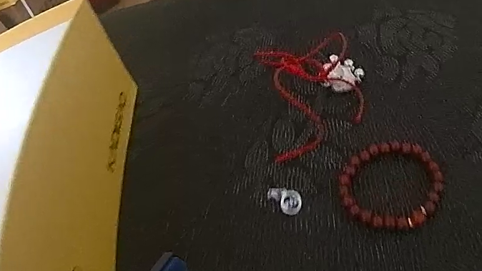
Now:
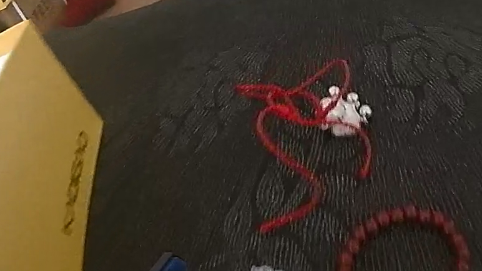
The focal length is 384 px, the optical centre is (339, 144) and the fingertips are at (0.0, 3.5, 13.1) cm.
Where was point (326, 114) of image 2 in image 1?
[327, 75]
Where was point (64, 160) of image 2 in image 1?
[108, 113]
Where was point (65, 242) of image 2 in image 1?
[109, 178]
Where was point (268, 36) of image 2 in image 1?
[279, 17]
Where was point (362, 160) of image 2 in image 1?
[356, 109]
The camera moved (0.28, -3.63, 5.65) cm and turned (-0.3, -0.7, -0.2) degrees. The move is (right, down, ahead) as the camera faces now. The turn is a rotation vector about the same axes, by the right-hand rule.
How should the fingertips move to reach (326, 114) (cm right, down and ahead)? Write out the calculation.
Same point in image 1: (327, 75)
Lens distortion: small
Without the rotation = (327, 75) rotated by (0.3, 0.7, 0.2) degrees = (332, 73)
Shift in y = 73 - 114 = -41 px
Pixels from centre = 73 - 144 = -71 px
Depth = (focal length · move down - pixels from centre · move ahead) / shift = (384 · (-3.63) - (-71) · 5.65) / (-41) = (-1393.92 - (-401.15)) / (-41) = -992.77 / (-41) = 24.2 cm
Right of the camera = (x - centre x) · depth / focal length = (326 - 339) · 24.2 / 384 = -0.8 cm
Down from the camera = (y - centre y) · depth / focal length = (114 - 144) · 24.2 / 384 = -1.9 cm
From the fingertips = (right, down, depth) - fingertips = (-0.8, -1.9, 24.2) - (0.0, 3.5, 13.1) = (-0.8, -5.4, 11.1) cm
If I closed now, would that point be between the fingertips? no
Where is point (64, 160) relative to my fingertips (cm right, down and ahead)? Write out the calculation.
Same point in image 1: (108, 113)
Lens distortion: too large to triangulate
Depth by eye ≈ 19.4 cm
Right of the camera ≈ -17.1 cm
Down from the camera ≈ 1.0 cm
From the fingertips = (right, down, depth) - fingertips = (-17.1, 1.0, 19.4) - (0.0, 3.5, 13.1) = (-17.1, -2.5, 6.3) cm
If I closed now, would that point be between the fingertips? no
